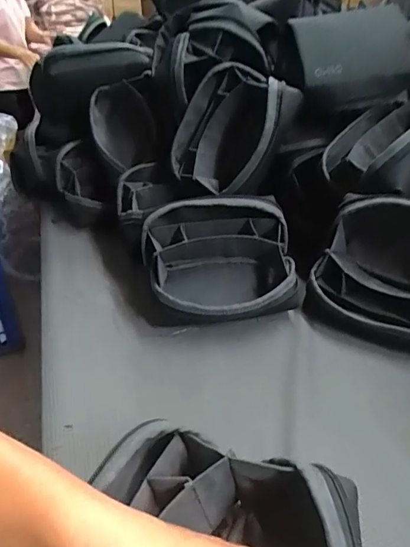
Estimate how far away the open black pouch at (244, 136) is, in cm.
54.2
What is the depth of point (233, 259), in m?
0.422
